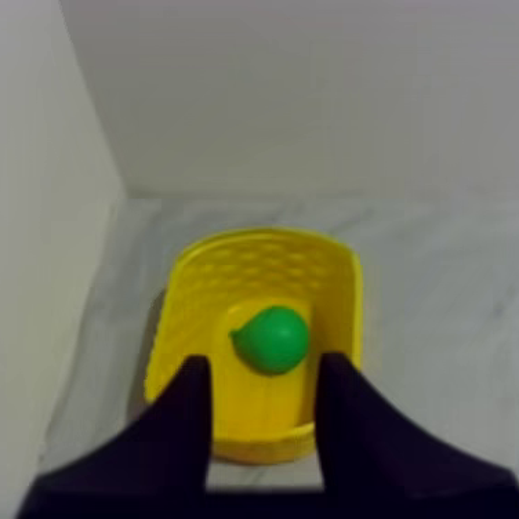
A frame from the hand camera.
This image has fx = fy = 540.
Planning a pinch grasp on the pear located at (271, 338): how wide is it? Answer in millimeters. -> About 78 mm across.
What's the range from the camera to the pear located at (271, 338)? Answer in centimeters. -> I'd say 55.8 cm.
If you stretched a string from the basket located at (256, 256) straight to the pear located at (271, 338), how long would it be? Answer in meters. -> Around 0.097 m, point to point.
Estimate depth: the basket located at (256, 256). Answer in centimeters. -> Somewhere near 59.7 cm.
